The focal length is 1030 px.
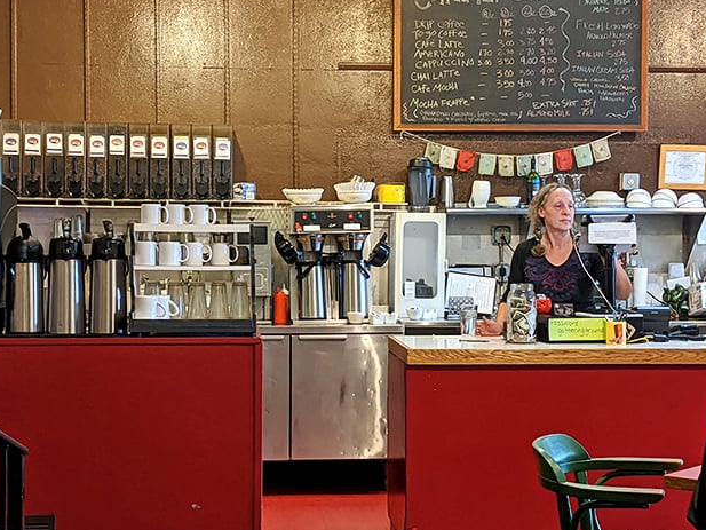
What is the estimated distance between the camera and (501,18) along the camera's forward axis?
22.4 ft

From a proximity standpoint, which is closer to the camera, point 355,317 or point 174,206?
point 174,206

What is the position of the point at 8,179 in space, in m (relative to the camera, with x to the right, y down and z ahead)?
(-2.04, -0.51, 6.10)

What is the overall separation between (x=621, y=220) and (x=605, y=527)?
3.06 meters

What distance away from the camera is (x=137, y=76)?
22.0ft

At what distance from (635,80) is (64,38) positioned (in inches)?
149

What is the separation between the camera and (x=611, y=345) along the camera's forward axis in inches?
160

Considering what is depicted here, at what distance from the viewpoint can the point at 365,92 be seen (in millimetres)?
6805

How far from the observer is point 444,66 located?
680cm

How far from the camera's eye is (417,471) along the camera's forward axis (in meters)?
4.01

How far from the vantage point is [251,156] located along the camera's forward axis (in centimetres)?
675

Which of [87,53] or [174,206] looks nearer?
[174,206]

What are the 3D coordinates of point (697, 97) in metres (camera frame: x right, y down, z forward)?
(2.34, -1.14, 6.99)

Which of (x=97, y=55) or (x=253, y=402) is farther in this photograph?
(x=97, y=55)

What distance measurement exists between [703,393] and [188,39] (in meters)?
4.16

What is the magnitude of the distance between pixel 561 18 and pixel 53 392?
452 cm

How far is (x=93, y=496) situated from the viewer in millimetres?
3734

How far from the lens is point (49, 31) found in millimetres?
6659

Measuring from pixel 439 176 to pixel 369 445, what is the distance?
188cm

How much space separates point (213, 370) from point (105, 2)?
3.74 m

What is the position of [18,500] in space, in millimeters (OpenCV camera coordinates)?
(-913, 644, 2812)
